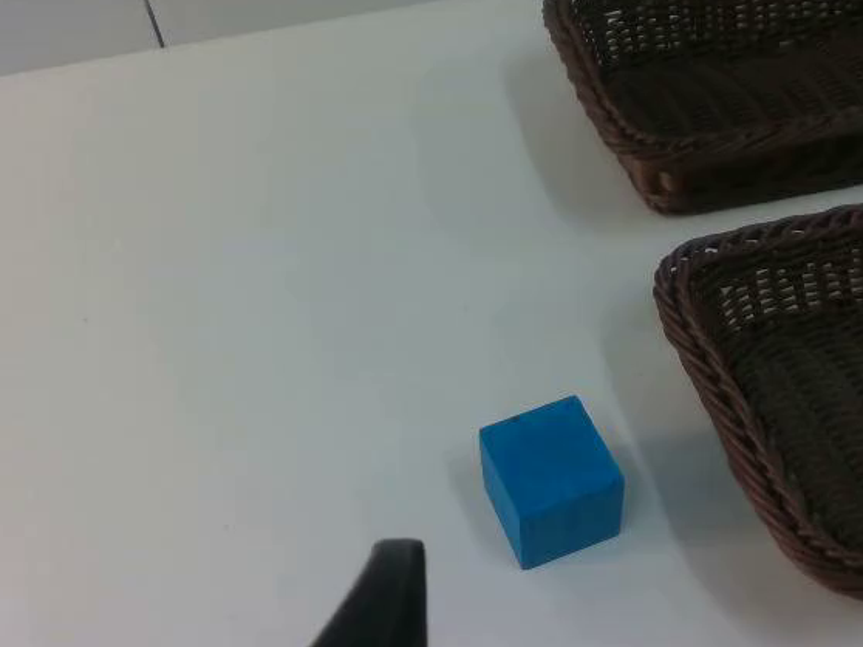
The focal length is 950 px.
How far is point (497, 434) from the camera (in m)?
0.422
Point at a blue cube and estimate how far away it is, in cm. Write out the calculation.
Pixel: (554, 482)
Opposite edges: (527, 412), (579, 548)
Span in the image = √((579 − 527)² + (548 − 412)²) = 146 px
Real span ≈ 6.6 cm
Depth = focal length × real span / span in the image = 950 × 6.6 / 146 = 42.9 cm
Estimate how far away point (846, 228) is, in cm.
47.0
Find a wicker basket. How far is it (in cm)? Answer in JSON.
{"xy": [801, 322], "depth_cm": 49.0}
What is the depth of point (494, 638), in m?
0.411
